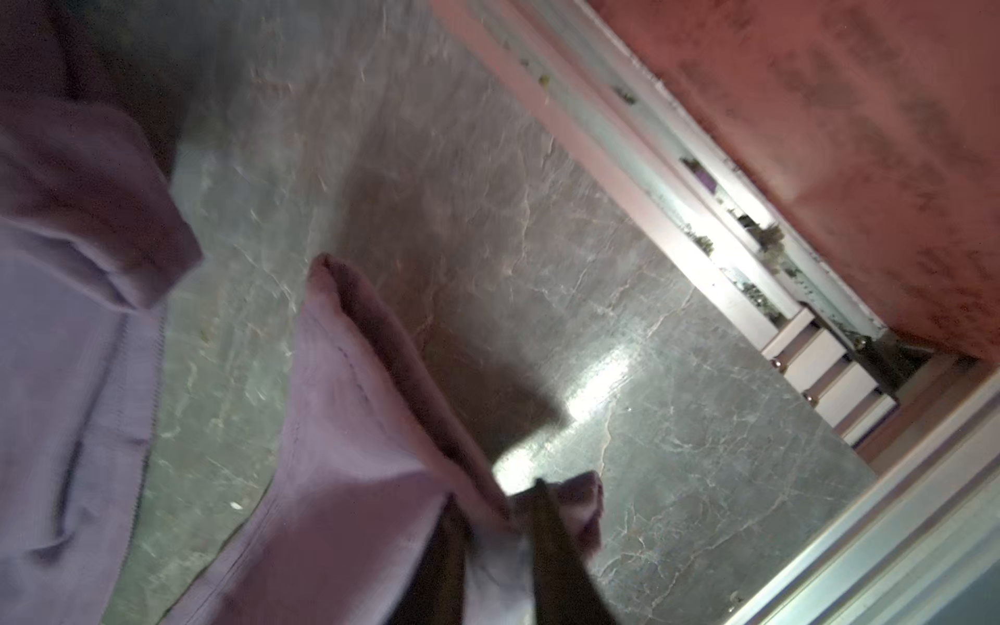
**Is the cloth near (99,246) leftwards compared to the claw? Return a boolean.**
True

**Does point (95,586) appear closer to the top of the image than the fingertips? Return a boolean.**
False.

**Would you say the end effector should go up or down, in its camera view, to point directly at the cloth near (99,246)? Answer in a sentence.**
The answer is up.

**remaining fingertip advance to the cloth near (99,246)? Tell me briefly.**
Approx. 5.3 cm.

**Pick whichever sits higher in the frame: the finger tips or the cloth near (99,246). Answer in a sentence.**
The cloth near (99,246) is higher in the frame.

